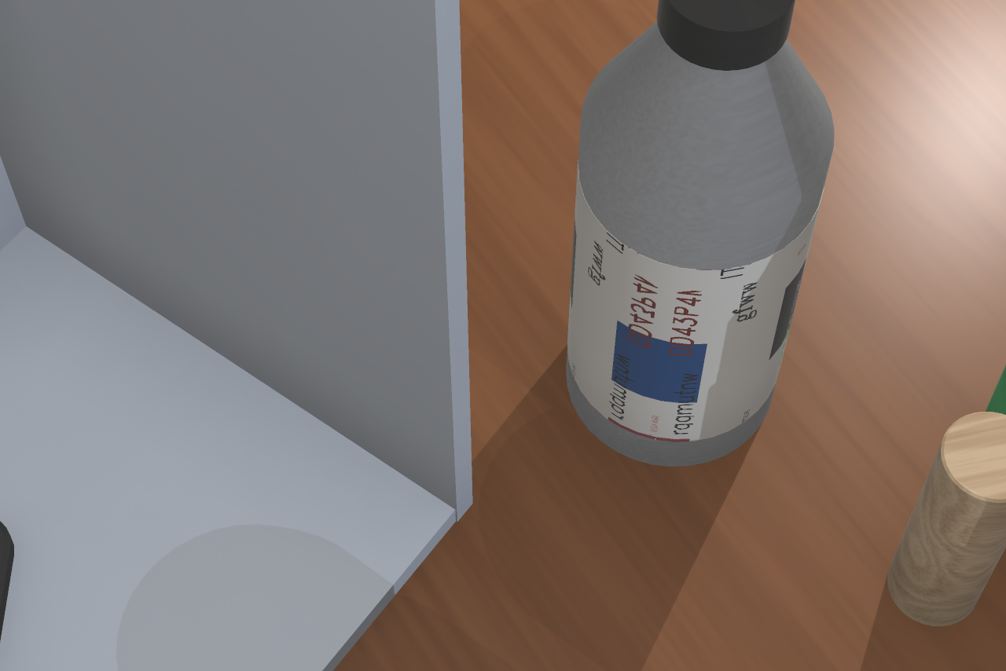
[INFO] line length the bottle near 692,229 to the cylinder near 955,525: 10.2 cm
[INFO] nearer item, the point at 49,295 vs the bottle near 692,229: the bottle near 692,229
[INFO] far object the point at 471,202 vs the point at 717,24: the point at 471,202
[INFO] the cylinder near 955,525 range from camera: 47.0 cm
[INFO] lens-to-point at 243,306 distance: 51.8 cm
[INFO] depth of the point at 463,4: 63.7 cm
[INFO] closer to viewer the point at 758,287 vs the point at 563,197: the point at 758,287
